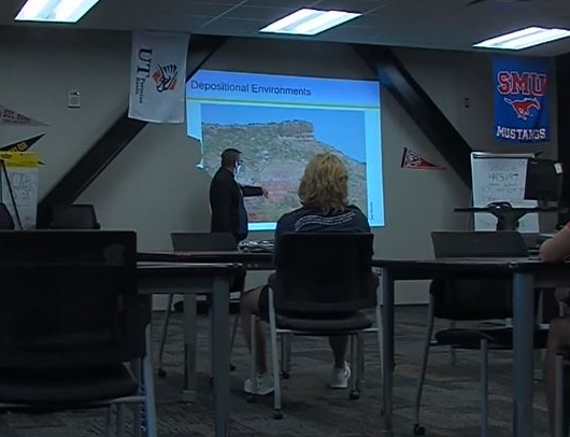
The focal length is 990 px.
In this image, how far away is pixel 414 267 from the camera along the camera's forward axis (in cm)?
332

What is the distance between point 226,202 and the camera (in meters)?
9.33

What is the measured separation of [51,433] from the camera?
3.82 m

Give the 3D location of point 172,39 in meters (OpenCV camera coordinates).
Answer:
(-1.08, -1.72, 9.51)

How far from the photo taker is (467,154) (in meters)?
10.9

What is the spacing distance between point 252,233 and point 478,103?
313 cm

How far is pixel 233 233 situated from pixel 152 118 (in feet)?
4.46

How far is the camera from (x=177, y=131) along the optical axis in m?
9.90

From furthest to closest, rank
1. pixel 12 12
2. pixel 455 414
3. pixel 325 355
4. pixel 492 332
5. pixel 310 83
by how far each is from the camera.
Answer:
pixel 310 83 → pixel 12 12 → pixel 325 355 → pixel 455 414 → pixel 492 332

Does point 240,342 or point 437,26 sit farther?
point 437,26

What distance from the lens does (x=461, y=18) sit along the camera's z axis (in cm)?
906

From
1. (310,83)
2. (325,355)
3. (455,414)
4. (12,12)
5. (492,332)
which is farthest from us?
(310,83)

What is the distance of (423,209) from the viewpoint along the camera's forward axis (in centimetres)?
1098

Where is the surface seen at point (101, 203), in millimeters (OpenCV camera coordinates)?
(-1797, -142, 9686)

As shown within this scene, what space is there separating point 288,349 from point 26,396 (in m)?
3.32

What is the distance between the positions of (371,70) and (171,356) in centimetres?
541

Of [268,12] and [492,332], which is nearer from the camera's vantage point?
[492,332]

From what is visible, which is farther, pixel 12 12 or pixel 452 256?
pixel 12 12

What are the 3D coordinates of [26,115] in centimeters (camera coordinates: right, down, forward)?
(-247, -98, 942)

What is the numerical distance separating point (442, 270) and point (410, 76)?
781 centimetres

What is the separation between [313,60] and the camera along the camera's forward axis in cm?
1049

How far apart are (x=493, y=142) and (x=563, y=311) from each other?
6.39 metres

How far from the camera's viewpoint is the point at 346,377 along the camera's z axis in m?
5.01
